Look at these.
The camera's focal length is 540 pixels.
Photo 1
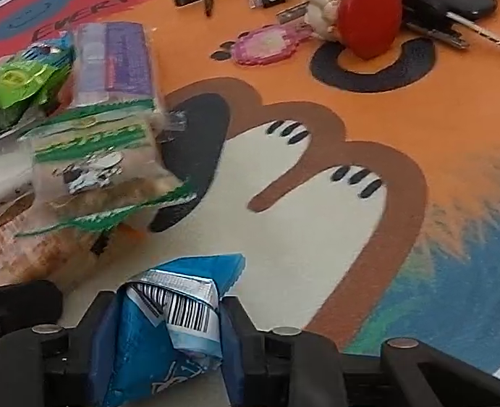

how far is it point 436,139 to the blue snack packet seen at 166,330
14.3 cm.
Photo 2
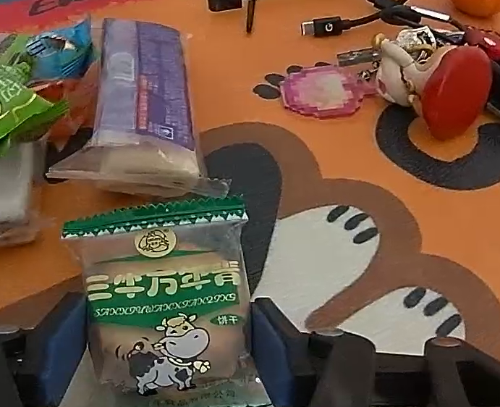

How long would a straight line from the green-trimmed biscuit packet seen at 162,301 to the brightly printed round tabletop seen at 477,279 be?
11.8 cm.
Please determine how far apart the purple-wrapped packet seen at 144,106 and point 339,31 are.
14.6 cm.
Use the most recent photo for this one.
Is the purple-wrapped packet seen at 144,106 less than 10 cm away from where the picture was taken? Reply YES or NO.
NO.
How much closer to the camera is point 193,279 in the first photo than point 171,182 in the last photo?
5.9 cm.
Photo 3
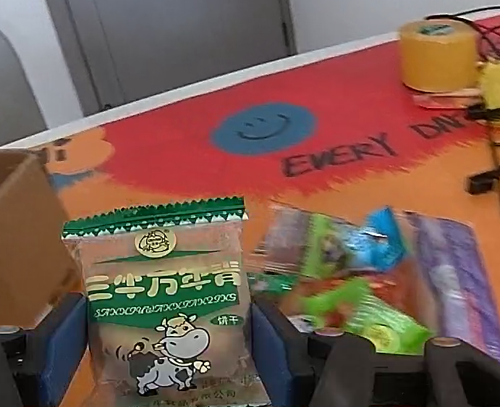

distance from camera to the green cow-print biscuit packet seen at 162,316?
12.5 cm.
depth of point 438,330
24.3 cm.
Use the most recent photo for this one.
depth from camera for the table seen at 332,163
42.4 cm.
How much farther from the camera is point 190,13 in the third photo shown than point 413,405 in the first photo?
186.1 cm.
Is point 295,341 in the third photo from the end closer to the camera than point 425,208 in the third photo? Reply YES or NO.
YES.
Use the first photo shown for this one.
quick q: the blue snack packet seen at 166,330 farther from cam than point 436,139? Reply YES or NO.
NO.
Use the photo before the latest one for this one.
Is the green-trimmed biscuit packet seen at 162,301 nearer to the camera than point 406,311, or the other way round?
The green-trimmed biscuit packet seen at 162,301.
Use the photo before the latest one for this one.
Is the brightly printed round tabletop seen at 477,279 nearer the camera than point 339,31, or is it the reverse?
The brightly printed round tabletop seen at 477,279.
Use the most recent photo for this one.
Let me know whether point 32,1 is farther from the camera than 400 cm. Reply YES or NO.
NO.
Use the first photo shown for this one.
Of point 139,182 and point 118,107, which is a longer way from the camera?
Point 118,107.
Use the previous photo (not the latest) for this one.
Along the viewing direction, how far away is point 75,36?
25.7 cm.
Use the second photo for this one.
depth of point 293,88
26.3 cm.
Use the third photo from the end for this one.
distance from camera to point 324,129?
23.9 cm.
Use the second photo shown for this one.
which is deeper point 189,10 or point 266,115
Point 189,10.
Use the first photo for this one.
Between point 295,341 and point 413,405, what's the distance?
3.1 cm.
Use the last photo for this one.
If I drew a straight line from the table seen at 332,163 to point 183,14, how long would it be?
167.8 cm.
